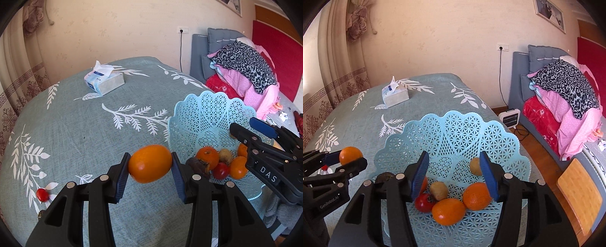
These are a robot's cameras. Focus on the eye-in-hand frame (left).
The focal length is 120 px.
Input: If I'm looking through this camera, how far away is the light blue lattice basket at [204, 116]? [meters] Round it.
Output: About 0.23m.
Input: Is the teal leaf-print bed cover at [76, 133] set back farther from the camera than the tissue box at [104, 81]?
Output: No.
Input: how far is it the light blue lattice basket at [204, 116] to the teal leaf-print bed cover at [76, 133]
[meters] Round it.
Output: About 0.29m.
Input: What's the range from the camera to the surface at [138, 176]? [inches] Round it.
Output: About 4in.
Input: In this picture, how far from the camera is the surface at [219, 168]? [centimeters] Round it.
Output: About 15cm.
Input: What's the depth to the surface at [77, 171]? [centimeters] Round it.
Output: About 17cm.
